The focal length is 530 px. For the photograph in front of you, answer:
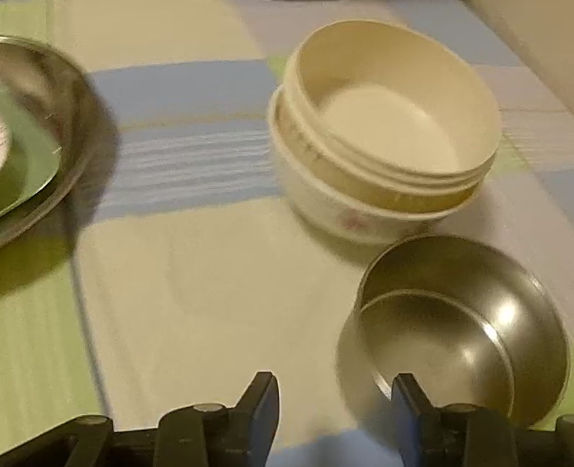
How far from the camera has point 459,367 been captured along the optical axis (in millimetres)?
274

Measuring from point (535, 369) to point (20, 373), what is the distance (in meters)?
0.260

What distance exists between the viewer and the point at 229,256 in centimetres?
29.2

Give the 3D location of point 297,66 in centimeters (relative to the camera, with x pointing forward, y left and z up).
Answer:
(25.2, -0.4, 8.2)

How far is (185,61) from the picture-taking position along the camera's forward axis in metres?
0.396

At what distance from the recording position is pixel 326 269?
29.8 cm

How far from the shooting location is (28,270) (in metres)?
0.264

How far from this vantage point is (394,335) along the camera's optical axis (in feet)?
0.907

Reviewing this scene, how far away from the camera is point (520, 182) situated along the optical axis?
15.20 inches

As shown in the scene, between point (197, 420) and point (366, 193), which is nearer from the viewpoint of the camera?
point (197, 420)

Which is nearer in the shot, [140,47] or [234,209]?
[234,209]

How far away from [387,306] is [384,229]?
49 mm

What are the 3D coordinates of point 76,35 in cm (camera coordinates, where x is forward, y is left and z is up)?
(39.6, 17.7, 16.3)

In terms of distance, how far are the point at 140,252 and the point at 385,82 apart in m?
0.179

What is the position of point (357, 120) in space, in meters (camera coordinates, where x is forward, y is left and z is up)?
(0.322, -0.042, 0.070)

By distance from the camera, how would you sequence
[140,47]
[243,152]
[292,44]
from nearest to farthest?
[243,152] < [140,47] < [292,44]

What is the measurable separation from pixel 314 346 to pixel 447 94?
16.6cm

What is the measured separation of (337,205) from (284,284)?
0.060 metres

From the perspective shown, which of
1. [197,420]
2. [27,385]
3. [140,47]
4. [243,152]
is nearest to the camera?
[197,420]

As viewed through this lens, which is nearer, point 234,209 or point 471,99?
point 471,99

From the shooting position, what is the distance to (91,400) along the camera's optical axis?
0.229 m

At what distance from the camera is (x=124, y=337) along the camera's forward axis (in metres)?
0.252

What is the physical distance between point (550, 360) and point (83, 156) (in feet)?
0.897
